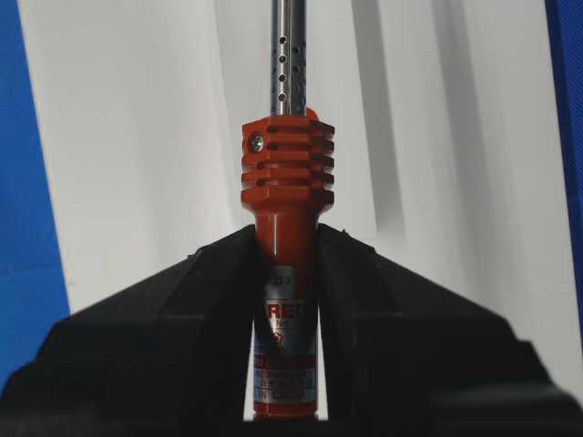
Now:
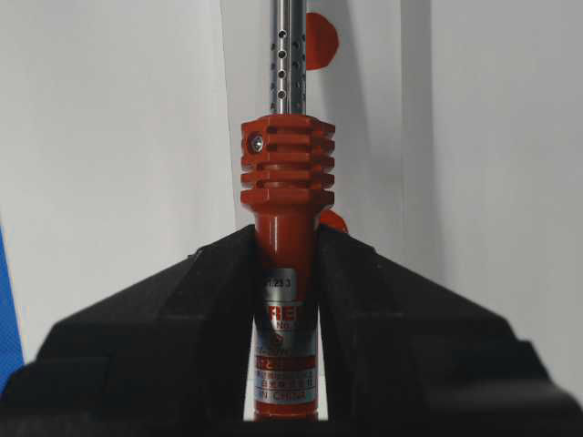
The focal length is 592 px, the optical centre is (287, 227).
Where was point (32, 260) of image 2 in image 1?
[65, 176]
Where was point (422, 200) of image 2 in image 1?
[380, 105]
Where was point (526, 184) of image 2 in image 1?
[464, 86]
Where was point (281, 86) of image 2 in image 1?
moved
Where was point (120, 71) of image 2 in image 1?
[133, 18]
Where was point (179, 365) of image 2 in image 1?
on the gripper
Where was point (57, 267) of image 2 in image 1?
[86, 180]
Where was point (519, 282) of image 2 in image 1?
[468, 169]
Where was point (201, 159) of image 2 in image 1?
[199, 83]
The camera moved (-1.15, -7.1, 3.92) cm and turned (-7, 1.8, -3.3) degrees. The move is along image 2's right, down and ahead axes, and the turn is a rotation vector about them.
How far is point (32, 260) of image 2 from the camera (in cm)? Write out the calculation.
Match in image 1: (65, 176)
Lens distortion: small
With the camera's turn undone = (65, 176) rotated by (7, -1.8, 3.3) degrees = (44, 87)
Parallax in y = 87 − 260 = -173 px
Pixels from centre = 87 − 227 = -140 px
Depth = (focal length × move down − pixels from centre × move ahead) / parallax = (592 × (-7.1) − (-140) × 3.92) / (-173) = (-4203.2 − (-548.8)) / (-173) = -3654.4 / (-173) = 21.1 cm
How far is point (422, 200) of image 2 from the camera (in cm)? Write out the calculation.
Match in image 1: (380, 105)
Lens distortion: small
With the camera's turn undone = (380, 105) rotated by (7, -1.8, 3.3) degrees = (373, 33)
Parallax in y = 33 − 200 = -167 px
Pixels from centre = 33 − 227 = -194 px
Depth = (focal length × move down − pixels from centre × move ahead) / parallax = (592 × (-7.1) − (-194) × 3.92) / (-167) = (-4203.2 − (-760.48)) / (-167) = -3442.72 / (-167) = 20.6 cm
